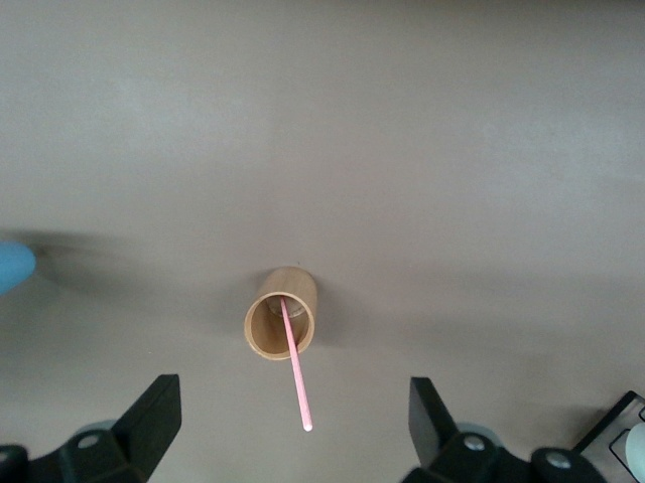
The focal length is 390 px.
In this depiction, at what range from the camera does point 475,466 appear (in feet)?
0.311

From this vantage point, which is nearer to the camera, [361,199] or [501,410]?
[361,199]

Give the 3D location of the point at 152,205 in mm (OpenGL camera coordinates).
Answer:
(-238, 52, -537)

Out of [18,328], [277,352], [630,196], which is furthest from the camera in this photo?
[18,328]

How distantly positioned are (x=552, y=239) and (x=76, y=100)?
26.56 inches

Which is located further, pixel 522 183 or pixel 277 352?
pixel 522 183

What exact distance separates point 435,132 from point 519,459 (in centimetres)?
46.7

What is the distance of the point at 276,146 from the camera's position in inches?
20.50

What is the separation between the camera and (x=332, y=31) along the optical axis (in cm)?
49.3

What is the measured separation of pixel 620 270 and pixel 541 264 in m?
0.113

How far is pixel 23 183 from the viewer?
1.749ft

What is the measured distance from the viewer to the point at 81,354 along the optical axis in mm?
579

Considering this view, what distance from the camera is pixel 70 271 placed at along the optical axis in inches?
21.89

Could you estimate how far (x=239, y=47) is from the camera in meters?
0.498

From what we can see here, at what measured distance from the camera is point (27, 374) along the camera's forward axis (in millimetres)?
586

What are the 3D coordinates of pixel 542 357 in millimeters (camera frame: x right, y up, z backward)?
(322, -170, -573)

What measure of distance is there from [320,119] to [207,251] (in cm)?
24.0
